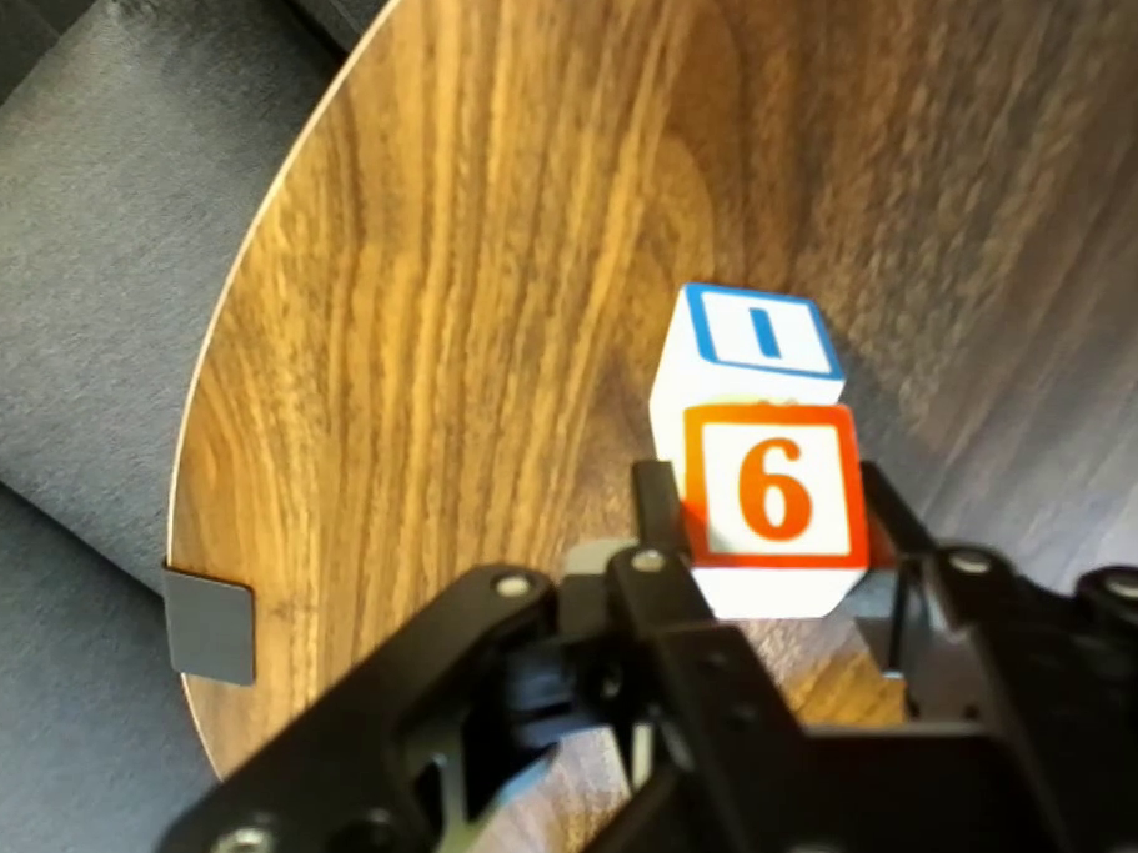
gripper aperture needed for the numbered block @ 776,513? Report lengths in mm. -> Roughly 31 millimeters
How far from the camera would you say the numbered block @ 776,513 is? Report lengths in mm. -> Roughly 148 millimeters
